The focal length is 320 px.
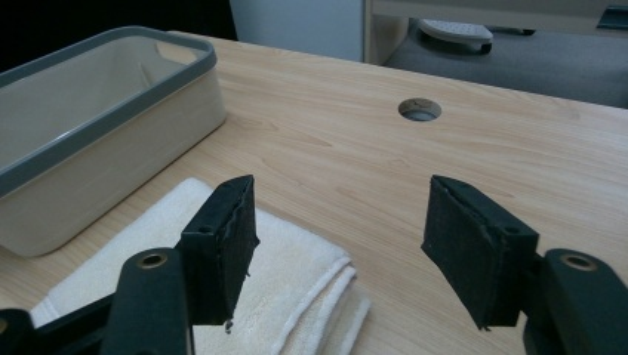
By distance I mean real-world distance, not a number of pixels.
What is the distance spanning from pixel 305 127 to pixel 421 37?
177.2 centimetres

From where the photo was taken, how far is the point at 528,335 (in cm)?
6.6

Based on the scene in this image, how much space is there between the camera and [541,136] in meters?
0.33

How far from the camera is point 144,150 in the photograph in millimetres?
309

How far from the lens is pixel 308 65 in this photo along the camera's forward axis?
483 mm

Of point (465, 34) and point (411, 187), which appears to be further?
point (465, 34)

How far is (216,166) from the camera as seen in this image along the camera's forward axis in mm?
339

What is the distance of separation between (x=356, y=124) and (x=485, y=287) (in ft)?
1.01

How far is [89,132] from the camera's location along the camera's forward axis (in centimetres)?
25.6

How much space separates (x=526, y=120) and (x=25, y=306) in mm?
486

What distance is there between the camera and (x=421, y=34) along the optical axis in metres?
1.88

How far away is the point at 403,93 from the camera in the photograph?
405 millimetres

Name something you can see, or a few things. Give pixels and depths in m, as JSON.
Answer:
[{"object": "towel", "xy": [296, 266], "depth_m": 0.189}, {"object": "bin", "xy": [110, 133], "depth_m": 0.273}]

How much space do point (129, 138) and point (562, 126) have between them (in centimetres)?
42.9

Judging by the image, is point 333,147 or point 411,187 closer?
point 411,187

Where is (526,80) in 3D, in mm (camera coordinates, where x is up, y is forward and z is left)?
(434, 1436, -958)

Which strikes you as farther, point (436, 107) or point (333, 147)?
point (436, 107)

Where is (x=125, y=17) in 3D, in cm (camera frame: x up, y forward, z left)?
(55.0, 109.4, 64.5)
